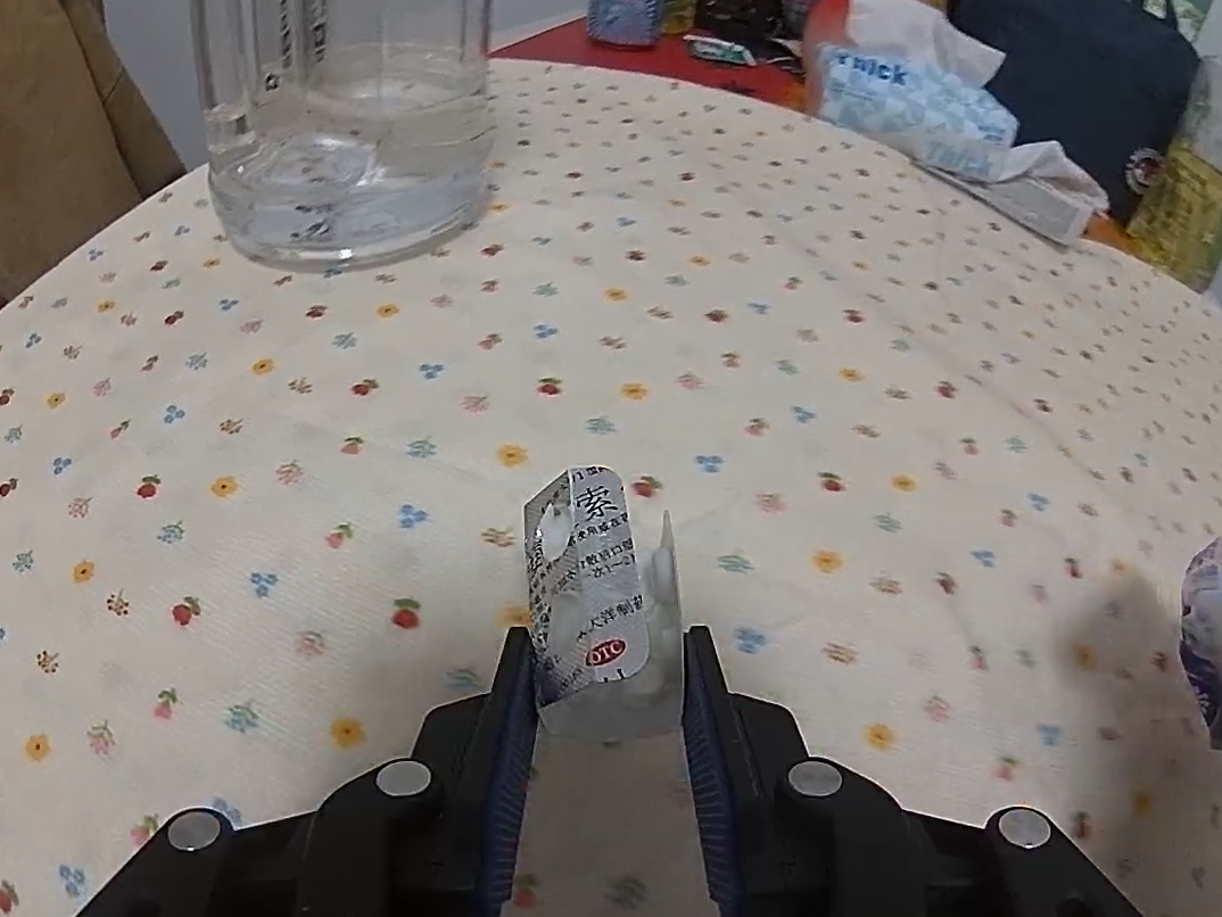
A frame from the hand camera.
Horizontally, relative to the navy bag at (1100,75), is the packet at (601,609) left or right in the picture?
left

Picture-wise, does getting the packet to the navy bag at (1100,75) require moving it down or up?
up

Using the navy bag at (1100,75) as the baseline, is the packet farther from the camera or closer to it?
closer

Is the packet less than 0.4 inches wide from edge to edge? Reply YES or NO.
NO.

